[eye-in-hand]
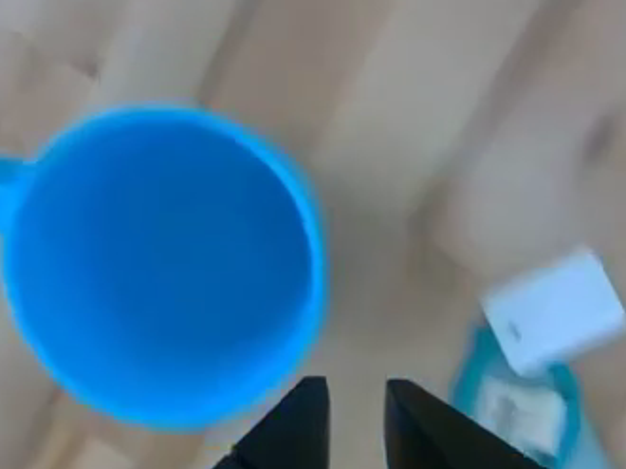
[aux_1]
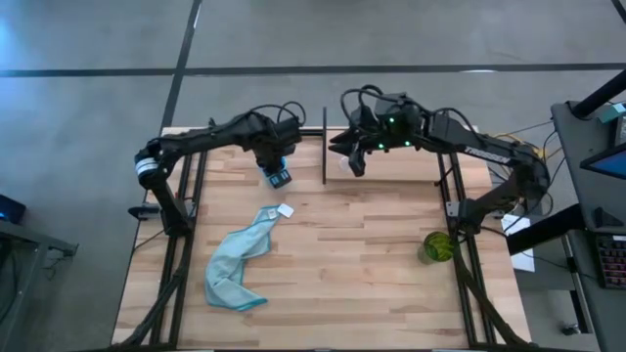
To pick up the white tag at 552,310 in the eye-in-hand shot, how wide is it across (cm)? 5cm.
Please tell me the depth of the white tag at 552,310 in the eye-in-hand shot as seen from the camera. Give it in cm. 27cm.
